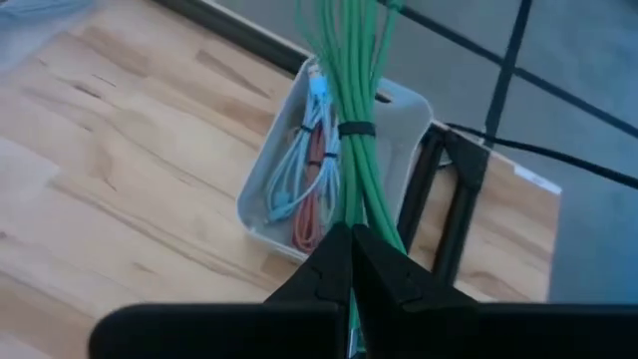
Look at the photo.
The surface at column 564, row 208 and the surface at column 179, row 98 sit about 5.4 feet from each other.
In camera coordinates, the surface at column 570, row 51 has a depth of 5.9 feet.
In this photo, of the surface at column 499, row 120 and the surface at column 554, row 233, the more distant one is the surface at column 499, row 120.
